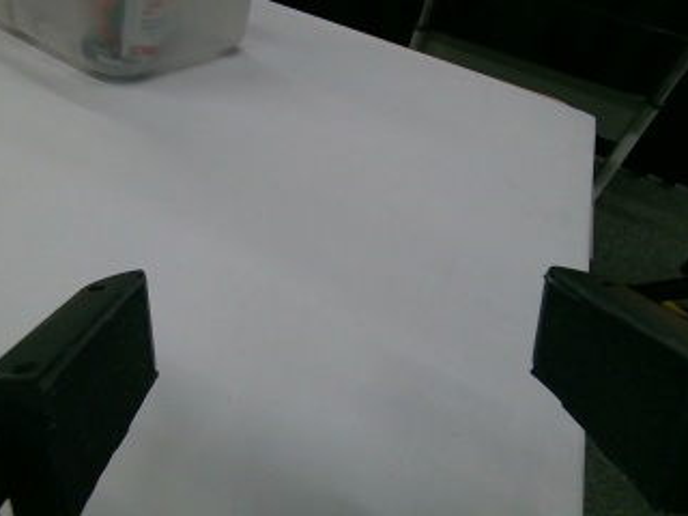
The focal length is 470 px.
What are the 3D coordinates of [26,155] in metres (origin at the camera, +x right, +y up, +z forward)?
(-0.144, 0.046, 0.199)

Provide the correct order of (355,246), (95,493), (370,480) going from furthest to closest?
(355,246)
(370,480)
(95,493)

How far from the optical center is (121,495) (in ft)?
0.364

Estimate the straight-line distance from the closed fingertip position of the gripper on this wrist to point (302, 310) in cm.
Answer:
6.1

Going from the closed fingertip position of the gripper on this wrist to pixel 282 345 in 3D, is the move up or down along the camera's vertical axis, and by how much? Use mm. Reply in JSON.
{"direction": "down", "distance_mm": 23}

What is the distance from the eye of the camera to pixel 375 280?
0.193 metres

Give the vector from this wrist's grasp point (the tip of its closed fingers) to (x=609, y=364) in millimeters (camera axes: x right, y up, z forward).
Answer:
(45, -11, -31)

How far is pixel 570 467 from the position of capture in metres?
0.149

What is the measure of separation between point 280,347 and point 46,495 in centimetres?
9.9

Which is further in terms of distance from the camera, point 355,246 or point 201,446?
point 355,246

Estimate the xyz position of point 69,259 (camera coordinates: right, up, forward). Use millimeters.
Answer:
(-100, 0, 162)

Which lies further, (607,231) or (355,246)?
(607,231)

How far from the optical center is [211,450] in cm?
12.5

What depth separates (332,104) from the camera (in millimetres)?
313

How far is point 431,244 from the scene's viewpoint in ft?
0.724

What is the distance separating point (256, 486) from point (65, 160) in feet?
0.556

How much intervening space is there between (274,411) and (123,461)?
0.043 m

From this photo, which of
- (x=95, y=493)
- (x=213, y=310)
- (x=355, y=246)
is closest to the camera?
(x=95, y=493)

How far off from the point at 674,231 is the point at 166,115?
6.487ft

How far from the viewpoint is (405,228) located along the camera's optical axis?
225 millimetres

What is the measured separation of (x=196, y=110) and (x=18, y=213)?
4.86 inches

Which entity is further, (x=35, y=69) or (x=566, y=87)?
(x=566, y=87)

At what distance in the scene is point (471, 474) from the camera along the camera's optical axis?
0.139 meters

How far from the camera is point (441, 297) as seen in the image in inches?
7.65

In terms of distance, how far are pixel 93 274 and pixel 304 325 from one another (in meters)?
0.078

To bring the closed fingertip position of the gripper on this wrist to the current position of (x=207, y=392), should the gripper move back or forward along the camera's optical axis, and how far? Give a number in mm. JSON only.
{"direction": "forward", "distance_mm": 25}

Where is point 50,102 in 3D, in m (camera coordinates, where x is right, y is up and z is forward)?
(-0.157, 0.084, 0.236)
